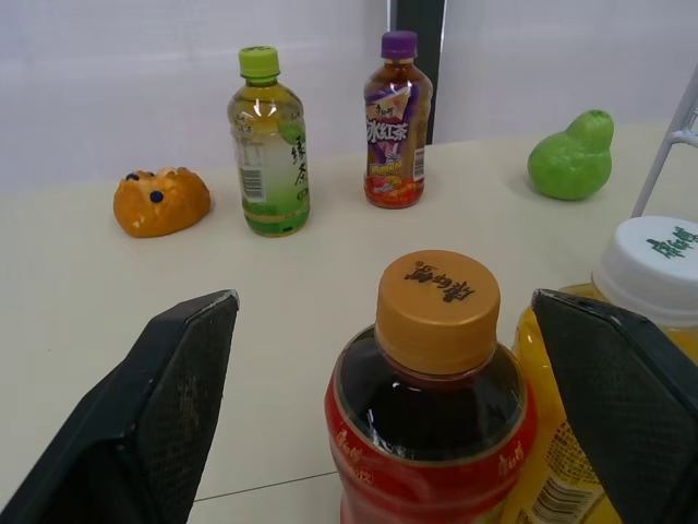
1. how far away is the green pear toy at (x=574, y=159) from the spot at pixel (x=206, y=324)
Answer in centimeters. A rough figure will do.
approx. 43 cm
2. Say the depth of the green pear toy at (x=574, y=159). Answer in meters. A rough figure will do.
approx. 0.41 m
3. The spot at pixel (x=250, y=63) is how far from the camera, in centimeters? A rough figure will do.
approx. 33 cm
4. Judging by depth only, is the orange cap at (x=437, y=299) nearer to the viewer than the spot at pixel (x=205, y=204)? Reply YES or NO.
YES
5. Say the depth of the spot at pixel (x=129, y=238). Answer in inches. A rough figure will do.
approx. 16 in
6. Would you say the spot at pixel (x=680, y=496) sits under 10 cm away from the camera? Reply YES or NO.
YES
